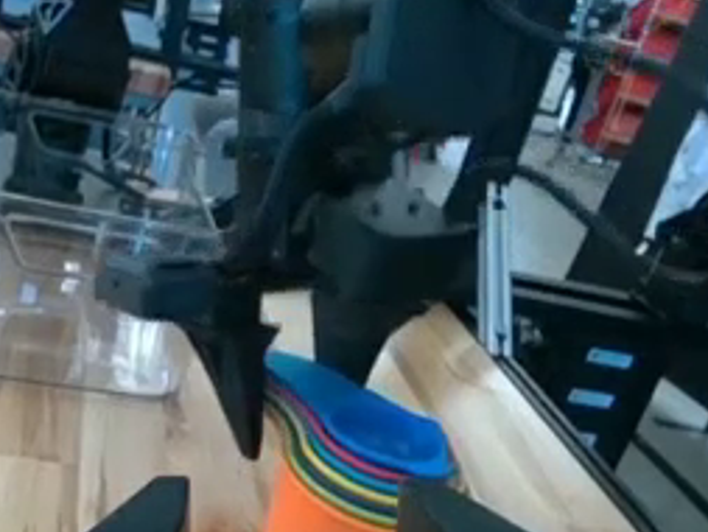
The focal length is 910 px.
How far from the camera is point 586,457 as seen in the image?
60.2cm

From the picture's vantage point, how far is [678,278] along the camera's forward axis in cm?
92.7

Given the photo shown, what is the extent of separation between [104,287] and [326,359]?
120mm

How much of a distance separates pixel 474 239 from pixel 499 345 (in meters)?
0.383

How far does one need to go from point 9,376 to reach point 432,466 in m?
0.243

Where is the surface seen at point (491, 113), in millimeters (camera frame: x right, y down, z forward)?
(47, -53, 341)

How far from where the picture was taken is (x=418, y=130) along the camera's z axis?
1.088ft

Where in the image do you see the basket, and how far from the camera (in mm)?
(48,273), 464 mm

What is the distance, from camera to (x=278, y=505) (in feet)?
1.292

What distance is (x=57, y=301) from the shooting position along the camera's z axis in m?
0.470

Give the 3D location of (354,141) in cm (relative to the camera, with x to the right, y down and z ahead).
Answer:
(-0.2, -4.7, 35.8)

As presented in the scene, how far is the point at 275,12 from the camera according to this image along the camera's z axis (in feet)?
1.201

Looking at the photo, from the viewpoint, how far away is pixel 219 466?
0.458 meters

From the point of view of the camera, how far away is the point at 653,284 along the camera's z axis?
3.086 ft

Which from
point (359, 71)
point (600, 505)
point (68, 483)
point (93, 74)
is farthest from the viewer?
point (93, 74)

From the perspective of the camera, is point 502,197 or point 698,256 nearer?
point 502,197

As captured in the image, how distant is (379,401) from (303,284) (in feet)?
0.221

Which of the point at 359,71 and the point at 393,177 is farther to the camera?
the point at 393,177
